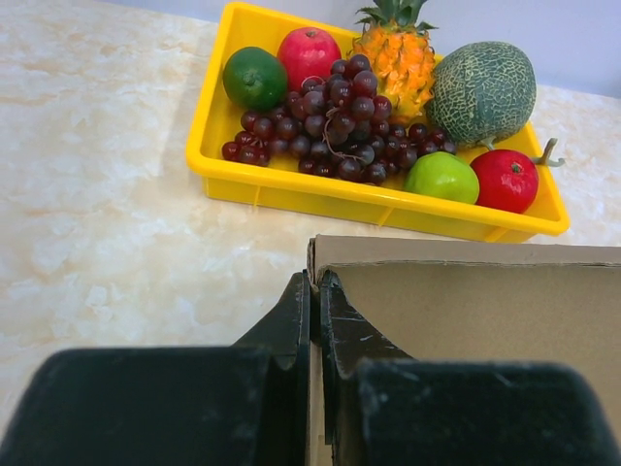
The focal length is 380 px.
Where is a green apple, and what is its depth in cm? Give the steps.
Pixel: (441, 175)
Endpoints: (411, 169), (477, 182)
Apparent span = √((477 − 411)² + (182 − 169)²) = 67 px
True span ≈ 6.4 cm
Distance from the camera = focal length × true span ÷ apparent span = 380 × 6.4 ÷ 67 = 36.3 cm
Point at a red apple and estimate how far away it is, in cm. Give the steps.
Pixel: (507, 175)
Endpoints: (479, 181), (538, 181)
Apparent span = 538 − 479 = 59 px
True span ≈ 5.9 cm
Distance from the camera = focal length × true span ÷ apparent span = 380 × 5.9 ÷ 59 = 38.0 cm
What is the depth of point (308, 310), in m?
0.104
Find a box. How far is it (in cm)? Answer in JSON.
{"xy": [447, 300], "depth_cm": 17.2}
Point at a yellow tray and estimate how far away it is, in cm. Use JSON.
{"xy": [277, 186], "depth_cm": 31.7}
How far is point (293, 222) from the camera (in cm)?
36.7
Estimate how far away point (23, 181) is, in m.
0.320
